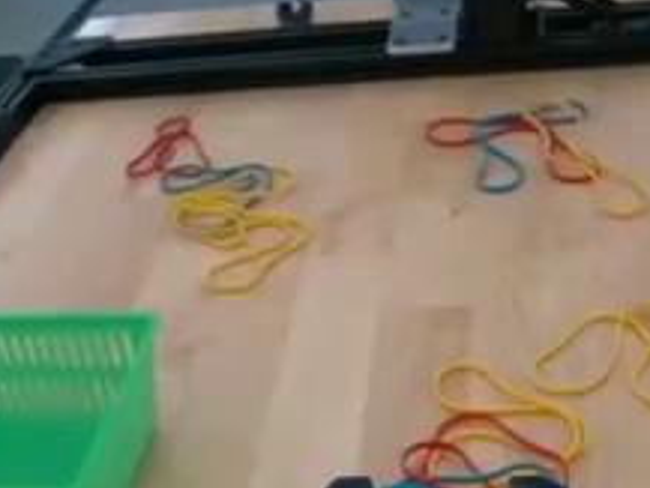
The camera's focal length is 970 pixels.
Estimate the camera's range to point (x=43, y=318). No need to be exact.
0.45 metres
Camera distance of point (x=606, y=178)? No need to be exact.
0.59 metres
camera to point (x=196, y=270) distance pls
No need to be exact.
0.57 metres
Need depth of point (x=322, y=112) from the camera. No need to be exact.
0.72 metres
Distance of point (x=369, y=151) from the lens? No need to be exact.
0.66 metres
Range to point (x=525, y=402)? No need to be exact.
0.44 metres
